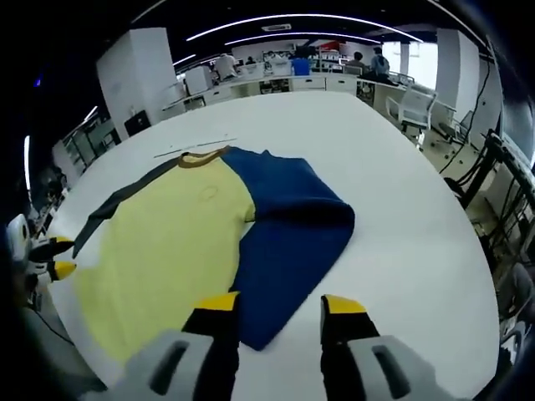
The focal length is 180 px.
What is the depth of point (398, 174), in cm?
25.2
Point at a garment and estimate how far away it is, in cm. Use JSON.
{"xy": [173, 252], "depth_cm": 19.5}
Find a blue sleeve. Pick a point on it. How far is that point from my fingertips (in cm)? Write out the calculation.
Where the fingertips would meet: pixel (291, 285), depth ≈ 12.8 cm
Blue sleeve: pixel (302, 231), depth ≈ 19.3 cm
Ahead = object depth - fingertip depth = 19.3 - 12.8 = 6.5 cm
Right of the fingertips ≈ 1.6 cm
Down from the fingertips ≈ -3.5 cm
Straight-line distance = √(ahead² + right² + down²) = √(6.5² + 1.6² + (-3.5)²) = 7.6 cm
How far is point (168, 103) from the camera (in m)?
1.821
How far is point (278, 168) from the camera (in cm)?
27.9
